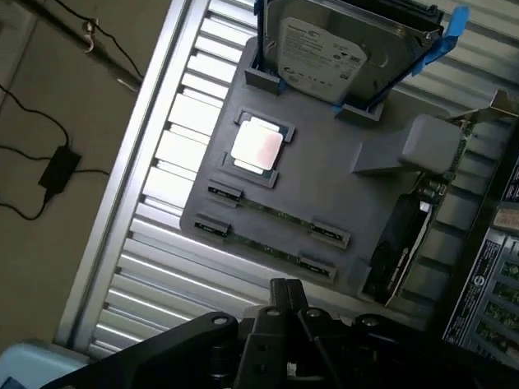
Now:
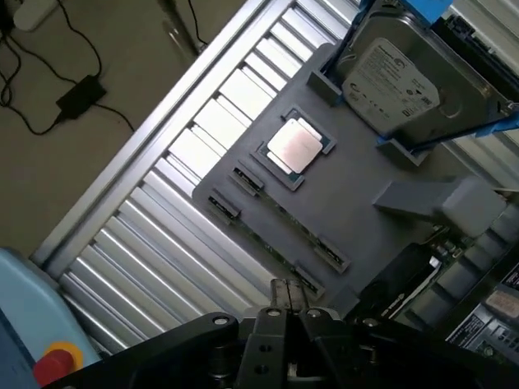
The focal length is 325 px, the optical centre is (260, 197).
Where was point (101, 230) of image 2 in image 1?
[109, 291]
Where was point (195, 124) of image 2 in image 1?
[158, 160]
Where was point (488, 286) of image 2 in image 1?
[490, 208]
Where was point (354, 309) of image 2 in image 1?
[369, 278]
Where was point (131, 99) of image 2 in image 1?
[105, 153]
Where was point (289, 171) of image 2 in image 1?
[260, 171]
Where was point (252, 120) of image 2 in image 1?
[210, 136]
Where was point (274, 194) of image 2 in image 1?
[254, 197]
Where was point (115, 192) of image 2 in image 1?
[109, 249]
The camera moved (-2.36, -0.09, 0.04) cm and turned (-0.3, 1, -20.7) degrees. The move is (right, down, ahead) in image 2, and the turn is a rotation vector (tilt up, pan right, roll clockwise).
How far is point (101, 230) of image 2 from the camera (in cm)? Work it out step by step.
Same point in image 1: (109, 291)
Lens distortion: small
Without the rotation = (109, 291) rotated by (0.3, -1, 20.7) degrees = (79, 229)
Disparity in x = 79 - 101 = -22 px
Pixels from centre = 79 - 260 = -181 px
Depth = (focal length · move right - pixels from centre · move ahead) / disparity = (325 · (-2.36) - (-181) · 0.04) / (-22) = (-767 - (-7.24)) / (-22) = -759.76 / (-22) = 34.5 cm
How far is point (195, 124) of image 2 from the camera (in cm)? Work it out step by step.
Same point in image 1: (158, 160)
Lens distortion: small
Without the rotation = (158, 160) rotated by (0.3, -1, 20.7) degrees = (172, 123)
Disparity in x = 172 - 195 = -23 px
Pixels from centre = 172 - 260 = -88 px
Depth = (focal length · move right - pixels from centre · move ahead) / disparity = (325 · (-2.36) - (-88) · 0.04) / (-23) = (-767 - (-3.52)) / (-23) = -763.48 / (-23) = 33.2 cm
